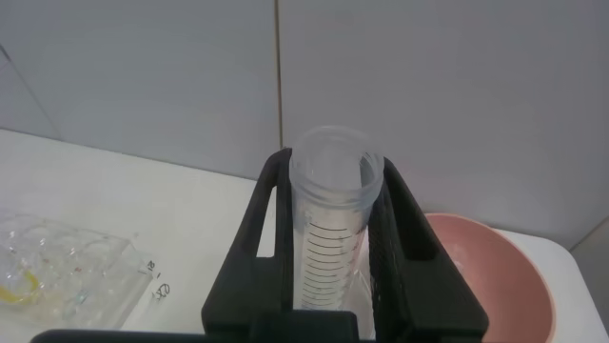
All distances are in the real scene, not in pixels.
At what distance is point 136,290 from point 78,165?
0.272 metres

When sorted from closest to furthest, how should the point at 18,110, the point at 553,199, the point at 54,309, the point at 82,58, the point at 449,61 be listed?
the point at 449,61 < the point at 54,309 < the point at 553,199 < the point at 82,58 < the point at 18,110

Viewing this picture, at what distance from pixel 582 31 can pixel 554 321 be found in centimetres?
23.9

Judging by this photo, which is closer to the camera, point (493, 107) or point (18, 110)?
point (493, 107)

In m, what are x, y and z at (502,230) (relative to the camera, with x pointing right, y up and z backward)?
(0.272, -0.075, -0.415)

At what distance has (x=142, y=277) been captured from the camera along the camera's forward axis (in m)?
0.347

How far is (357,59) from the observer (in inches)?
12.16

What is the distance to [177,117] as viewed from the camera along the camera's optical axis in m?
0.426

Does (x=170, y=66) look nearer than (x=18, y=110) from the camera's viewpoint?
Yes

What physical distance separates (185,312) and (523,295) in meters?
0.341

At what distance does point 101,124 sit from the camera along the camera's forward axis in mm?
474

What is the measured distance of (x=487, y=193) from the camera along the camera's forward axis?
382 millimetres

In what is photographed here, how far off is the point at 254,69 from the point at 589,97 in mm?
326

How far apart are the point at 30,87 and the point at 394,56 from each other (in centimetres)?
52.2

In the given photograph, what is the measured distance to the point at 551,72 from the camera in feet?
0.896

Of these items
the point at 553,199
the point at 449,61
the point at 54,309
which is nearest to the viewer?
the point at 449,61

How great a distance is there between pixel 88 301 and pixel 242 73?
0.288 m

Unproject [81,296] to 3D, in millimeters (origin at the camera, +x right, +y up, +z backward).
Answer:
(-224, -123, -310)

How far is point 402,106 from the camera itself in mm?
330

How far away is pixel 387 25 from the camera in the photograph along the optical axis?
28.0cm

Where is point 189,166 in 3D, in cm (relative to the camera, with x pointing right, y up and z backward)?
(-17.8, 1.4, -48.7)

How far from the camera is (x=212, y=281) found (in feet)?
1.153
